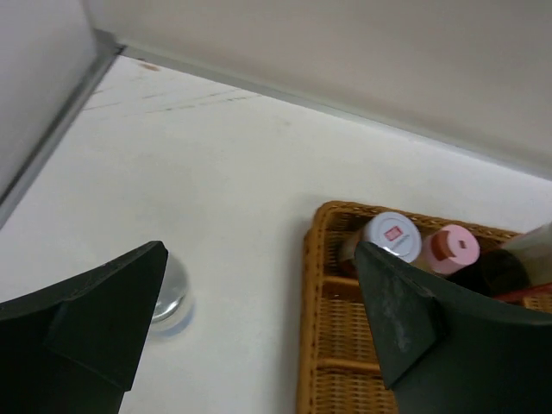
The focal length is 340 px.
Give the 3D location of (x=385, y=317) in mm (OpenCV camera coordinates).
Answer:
(39, 36, 113)

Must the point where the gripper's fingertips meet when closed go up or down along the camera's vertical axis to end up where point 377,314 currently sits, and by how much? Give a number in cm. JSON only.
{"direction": "down", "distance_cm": 2.0}

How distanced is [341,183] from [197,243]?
0.763ft

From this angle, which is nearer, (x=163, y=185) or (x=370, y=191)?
(x=163, y=185)

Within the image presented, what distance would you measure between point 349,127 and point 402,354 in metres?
0.51

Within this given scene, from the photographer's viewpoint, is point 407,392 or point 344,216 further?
point 344,216

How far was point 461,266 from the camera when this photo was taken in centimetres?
35.7

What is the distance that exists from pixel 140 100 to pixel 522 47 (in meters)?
0.54

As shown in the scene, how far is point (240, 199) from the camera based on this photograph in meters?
0.47

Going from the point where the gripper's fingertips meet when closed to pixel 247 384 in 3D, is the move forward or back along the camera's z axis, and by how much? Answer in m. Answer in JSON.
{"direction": "forward", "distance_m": 0.223}

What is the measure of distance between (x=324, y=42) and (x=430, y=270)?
0.35 m

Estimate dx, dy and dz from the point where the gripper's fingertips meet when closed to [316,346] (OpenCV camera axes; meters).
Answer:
(0.052, 0.121, 0.194)

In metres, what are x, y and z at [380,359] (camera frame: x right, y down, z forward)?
(0.039, 0.052, 0.118)

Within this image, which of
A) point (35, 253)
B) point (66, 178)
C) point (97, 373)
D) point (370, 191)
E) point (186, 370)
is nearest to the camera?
point (97, 373)

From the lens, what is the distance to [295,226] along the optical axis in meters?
0.47

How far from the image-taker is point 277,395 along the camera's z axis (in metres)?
0.37

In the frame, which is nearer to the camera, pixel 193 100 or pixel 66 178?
pixel 66 178

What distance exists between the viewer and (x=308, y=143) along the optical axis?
53.4cm

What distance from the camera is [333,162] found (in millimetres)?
525

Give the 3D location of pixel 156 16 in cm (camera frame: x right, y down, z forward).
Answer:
(-18.0, -31.0, 52.9)

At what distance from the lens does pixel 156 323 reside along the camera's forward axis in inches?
10.77

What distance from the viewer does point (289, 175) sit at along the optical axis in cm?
50.2

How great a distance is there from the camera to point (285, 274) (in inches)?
17.11

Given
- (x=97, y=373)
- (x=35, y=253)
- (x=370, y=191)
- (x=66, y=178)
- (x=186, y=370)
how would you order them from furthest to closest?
(x=370, y=191)
(x=66, y=178)
(x=35, y=253)
(x=186, y=370)
(x=97, y=373)

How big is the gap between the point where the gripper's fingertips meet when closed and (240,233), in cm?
30.2

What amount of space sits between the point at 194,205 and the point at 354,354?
27.6 centimetres

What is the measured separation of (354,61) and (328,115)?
0.09 metres
